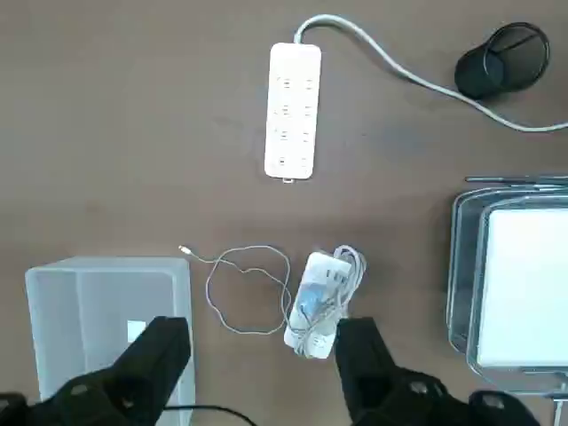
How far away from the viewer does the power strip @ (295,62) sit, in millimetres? 546 millimetres.
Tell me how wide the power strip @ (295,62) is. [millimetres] 79 millimetres.
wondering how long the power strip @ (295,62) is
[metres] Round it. 0.22 metres.
